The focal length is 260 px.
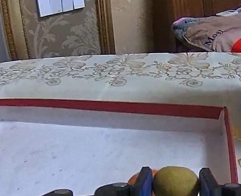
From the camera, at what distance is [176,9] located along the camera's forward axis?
106.4 cm

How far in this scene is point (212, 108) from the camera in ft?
0.91

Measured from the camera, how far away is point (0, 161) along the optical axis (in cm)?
29.5

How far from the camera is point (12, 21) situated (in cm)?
83.8

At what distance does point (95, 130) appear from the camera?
1.064ft

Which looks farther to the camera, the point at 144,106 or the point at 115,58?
the point at 115,58

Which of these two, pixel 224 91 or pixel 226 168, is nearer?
pixel 226 168

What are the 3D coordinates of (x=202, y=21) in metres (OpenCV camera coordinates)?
(0.336, -0.330, 1.059)

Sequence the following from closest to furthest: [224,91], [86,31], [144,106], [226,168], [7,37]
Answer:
[226,168] → [144,106] → [224,91] → [7,37] → [86,31]

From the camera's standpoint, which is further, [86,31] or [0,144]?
[86,31]

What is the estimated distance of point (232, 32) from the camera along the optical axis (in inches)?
35.82

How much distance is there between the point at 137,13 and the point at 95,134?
0.93m

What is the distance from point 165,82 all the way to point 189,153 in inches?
7.20

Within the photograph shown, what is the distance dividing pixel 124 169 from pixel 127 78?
21.9 centimetres

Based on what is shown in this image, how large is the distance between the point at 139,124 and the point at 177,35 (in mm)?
825

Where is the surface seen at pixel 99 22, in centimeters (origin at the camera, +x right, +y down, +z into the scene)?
(-8.9, -29.7, 102.9)

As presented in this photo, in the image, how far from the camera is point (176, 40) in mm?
1084

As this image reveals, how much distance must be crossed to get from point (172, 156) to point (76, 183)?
0.10m

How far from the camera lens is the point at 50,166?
278 mm

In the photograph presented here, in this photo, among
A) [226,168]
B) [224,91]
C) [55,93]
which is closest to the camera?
[226,168]

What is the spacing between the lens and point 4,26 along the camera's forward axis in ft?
2.75

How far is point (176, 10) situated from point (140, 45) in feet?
0.78

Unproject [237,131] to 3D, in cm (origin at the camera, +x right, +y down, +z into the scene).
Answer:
(13.8, 3.9, 29.0)
